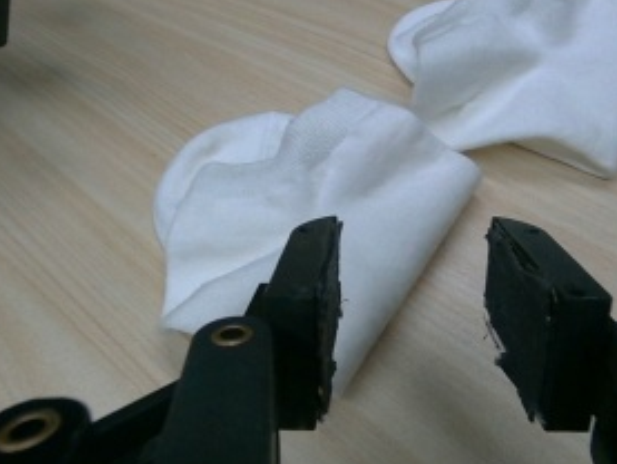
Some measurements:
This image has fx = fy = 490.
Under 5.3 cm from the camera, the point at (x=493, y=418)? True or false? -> false
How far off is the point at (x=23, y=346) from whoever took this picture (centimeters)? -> 15.9 cm
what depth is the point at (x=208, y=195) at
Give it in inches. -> 6.3 in
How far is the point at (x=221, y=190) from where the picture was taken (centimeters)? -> 16.1 cm
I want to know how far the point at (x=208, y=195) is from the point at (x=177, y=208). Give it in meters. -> 0.011 m
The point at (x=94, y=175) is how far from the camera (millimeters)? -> 193 mm
